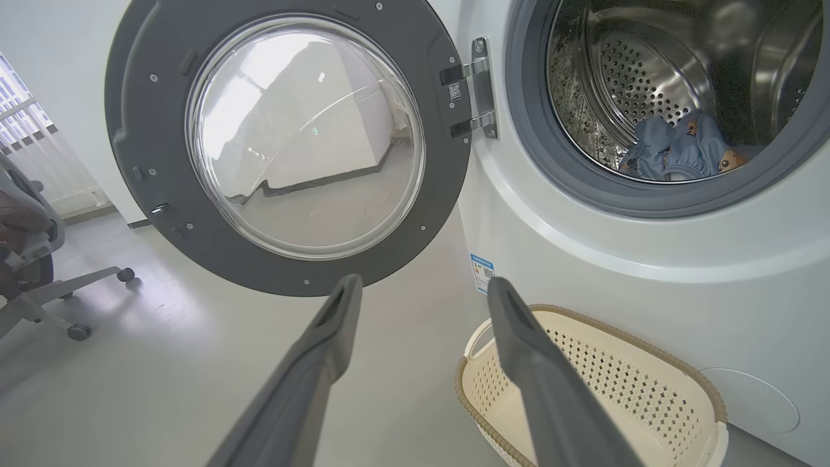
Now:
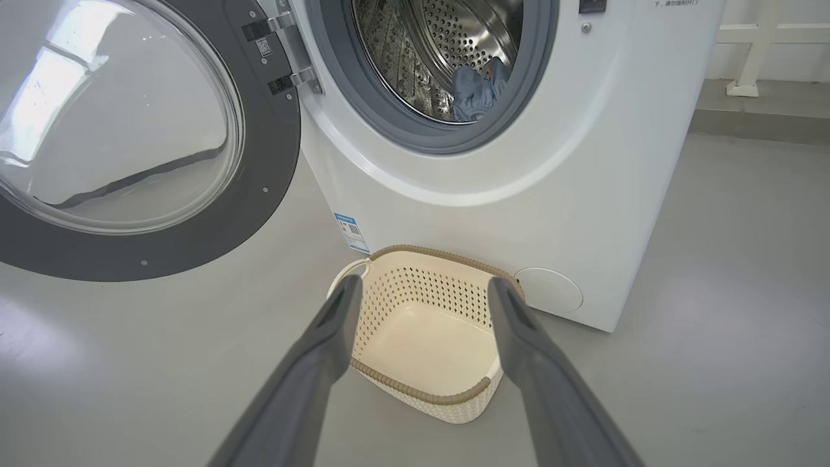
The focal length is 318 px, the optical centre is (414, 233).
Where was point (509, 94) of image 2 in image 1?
[762, 163]
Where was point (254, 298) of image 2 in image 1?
[376, 321]
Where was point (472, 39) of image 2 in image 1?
[656, 86]
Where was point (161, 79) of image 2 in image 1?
[364, 118]
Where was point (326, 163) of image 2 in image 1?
[478, 204]
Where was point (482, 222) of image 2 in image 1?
[672, 302]
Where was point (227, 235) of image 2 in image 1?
[381, 265]
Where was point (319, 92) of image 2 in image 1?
[493, 137]
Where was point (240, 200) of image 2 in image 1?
[400, 233]
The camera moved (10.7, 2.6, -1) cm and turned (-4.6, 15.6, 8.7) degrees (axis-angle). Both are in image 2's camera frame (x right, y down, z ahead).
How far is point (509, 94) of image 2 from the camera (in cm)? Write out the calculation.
In image 1: (762, 163)
Lens distortion: too large to triangulate
Depth by eye ≈ 33.6 cm
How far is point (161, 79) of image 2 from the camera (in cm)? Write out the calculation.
In image 1: (364, 118)
Lens distortion: too large to triangulate
Depth by eye ≈ 35.4 cm
